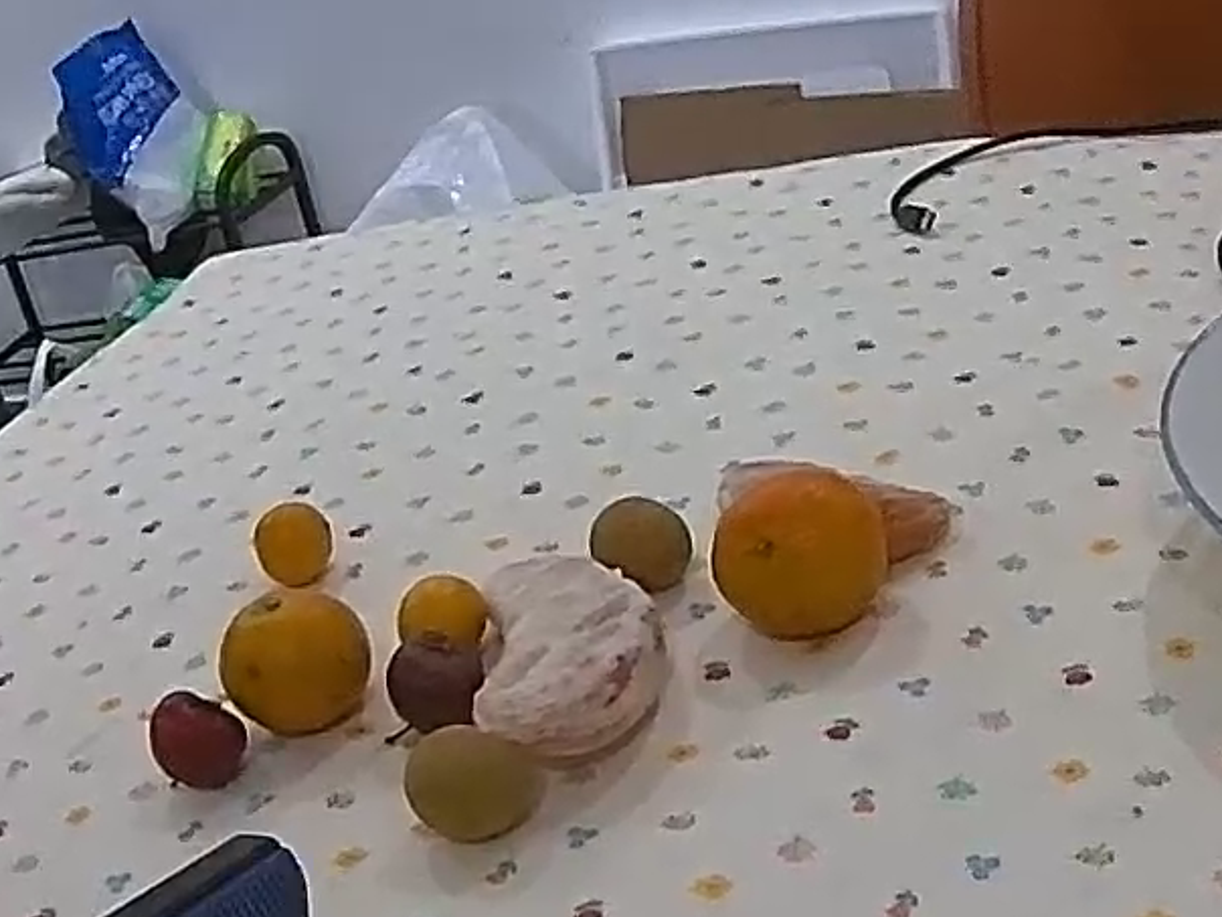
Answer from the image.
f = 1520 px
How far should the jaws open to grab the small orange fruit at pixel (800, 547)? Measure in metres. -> approx. 0.043 m
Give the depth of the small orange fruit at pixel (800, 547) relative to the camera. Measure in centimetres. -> approx. 36.2 cm
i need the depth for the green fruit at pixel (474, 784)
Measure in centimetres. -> approx. 32.3 cm
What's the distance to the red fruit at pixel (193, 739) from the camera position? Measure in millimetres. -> approx. 354 mm
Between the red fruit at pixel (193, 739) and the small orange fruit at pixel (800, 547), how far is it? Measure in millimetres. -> approx. 159 mm
